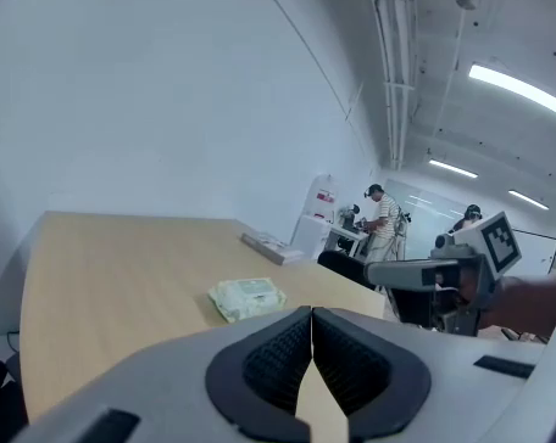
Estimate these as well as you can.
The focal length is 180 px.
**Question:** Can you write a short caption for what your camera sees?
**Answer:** A gripper faces a light wooden table in a white-walled room, with people in the background.

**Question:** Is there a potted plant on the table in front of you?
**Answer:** No, there isn't.

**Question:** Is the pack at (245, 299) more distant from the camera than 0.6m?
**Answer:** No

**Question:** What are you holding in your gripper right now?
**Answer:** Nothing, it's empty.

